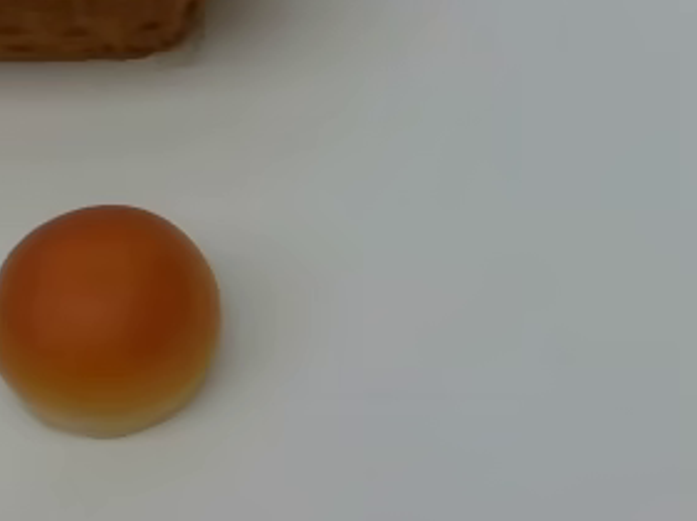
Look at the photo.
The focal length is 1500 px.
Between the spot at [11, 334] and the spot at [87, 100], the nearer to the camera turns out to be the spot at [11, 334].
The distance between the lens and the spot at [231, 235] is 0.50 meters.
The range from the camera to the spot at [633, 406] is 0.45 meters.
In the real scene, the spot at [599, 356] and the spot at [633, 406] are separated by 0.02 meters, point to point.
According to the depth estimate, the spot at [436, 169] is 0.51 meters from the camera.
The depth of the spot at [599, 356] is 0.46 meters.
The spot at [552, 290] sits 0.48 meters from the camera.
